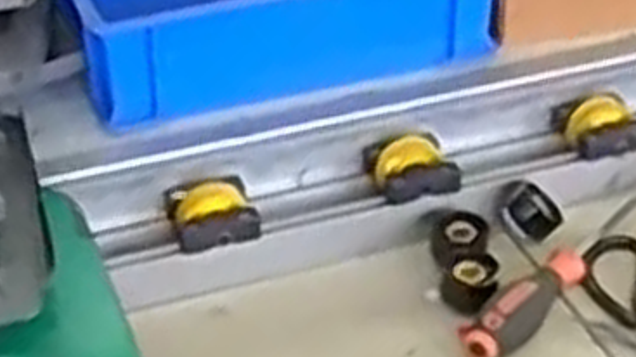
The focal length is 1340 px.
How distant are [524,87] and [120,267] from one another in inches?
12.68

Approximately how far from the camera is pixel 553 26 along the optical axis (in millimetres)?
984

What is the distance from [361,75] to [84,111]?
199mm

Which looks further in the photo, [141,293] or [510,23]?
[510,23]

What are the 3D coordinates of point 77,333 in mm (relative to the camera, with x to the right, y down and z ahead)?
(-128, 82, 711)

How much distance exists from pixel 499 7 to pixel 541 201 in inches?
5.64

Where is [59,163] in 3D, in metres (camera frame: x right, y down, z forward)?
(-0.168, -0.010, 0.866)

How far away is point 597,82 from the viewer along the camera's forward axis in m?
0.994

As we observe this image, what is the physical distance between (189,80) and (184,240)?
0.111 m

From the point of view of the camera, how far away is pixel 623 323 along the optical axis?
0.856 metres

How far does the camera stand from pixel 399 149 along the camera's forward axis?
0.913m

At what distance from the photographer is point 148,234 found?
884 millimetres

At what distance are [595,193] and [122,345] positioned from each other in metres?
0.403

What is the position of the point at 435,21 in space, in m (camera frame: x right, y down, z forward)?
(0.083, -0.110, 0.943)

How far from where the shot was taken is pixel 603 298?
886 mm

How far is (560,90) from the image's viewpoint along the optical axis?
0.979 metres

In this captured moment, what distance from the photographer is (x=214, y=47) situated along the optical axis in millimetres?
897

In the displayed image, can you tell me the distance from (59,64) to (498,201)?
313mm

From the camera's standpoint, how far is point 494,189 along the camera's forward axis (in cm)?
92.8
